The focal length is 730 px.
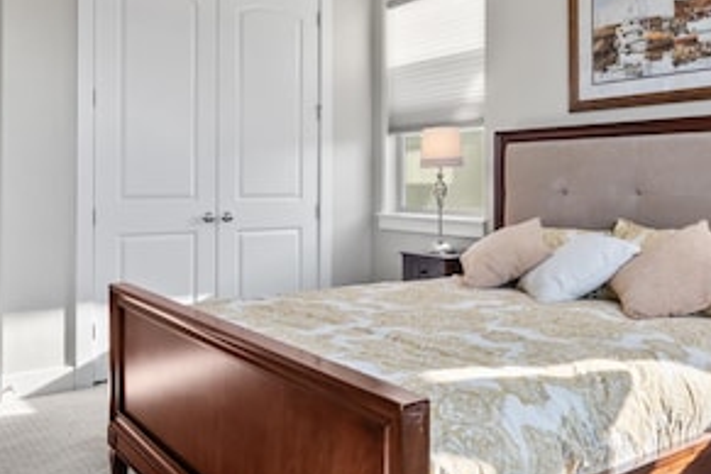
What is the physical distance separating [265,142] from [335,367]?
3134mm

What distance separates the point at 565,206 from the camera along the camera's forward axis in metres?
3.70

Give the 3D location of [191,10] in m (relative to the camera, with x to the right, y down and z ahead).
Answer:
(-0.97, -1.33, 4.17)

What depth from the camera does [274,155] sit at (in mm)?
4601

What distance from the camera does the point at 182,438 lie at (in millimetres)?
2258

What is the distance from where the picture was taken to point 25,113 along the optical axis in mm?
3644

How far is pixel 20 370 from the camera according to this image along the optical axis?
371cm

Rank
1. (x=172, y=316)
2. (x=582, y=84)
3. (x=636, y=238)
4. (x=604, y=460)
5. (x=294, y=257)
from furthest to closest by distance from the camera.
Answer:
(x=294, y=257)
(x=582, y=84)
(x=636, y=238)
(x=172, y=316)
(x=604, y=460)

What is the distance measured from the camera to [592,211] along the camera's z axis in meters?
3.59

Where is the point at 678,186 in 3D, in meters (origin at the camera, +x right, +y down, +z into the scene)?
(1.36, -0.22, 3.27)

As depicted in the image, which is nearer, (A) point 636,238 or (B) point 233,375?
(B) point 233,375

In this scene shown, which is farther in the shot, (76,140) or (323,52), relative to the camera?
(323,52)

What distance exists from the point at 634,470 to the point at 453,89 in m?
3.01

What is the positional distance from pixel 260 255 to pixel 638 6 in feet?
8.16

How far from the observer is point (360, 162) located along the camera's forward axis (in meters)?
5.06

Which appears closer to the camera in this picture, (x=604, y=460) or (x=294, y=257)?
(x=604, y=460)

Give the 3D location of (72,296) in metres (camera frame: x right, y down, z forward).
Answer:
(-1.55, 0.32, 3.85)

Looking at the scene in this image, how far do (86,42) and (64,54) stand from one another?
0.14m

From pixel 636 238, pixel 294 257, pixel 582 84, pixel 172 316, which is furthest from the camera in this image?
pixel 294 257

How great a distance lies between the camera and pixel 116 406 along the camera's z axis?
2724mm

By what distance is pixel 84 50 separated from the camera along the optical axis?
12.4 feet

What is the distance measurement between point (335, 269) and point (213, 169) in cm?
115

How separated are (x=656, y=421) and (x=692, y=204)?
60.8 inches
